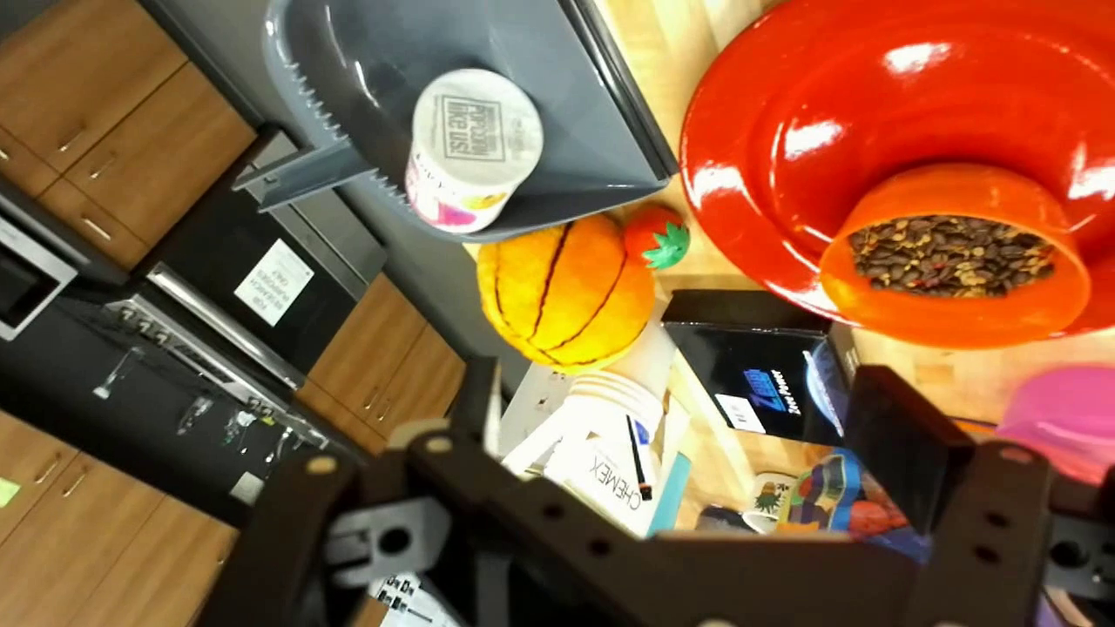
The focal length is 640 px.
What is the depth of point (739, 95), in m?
0.333
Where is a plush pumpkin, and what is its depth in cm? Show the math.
Pixel: (566, 297)
Opposite edges: (488, 321), (650, 276)
Apparent span = √((650 − 488)² + (321 − 276)²) = 168 px
True span ≈ 12.4 cm
Distance = focal length × true span ÷ apparent span = 640 × 12.4 ÷ 168 = 47.2 cm
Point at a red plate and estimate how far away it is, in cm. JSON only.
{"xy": [836, 87], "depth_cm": 32.5}
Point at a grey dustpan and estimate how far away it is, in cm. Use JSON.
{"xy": [575, 97], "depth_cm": 39.7}
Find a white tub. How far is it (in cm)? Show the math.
Pixel: (479, 131)
Opposite edges: (463, 234), (486, 70)
Apparent span = √((486 − 463)² + (234 − 70)²) = 166 px
True span ≈ 10.4 cm
Distance = focal length × true span ÷ apparent span = 640 × 10.4 ÷ 166 = 40.1 cm
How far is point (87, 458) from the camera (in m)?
2.032
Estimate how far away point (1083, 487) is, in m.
0.114
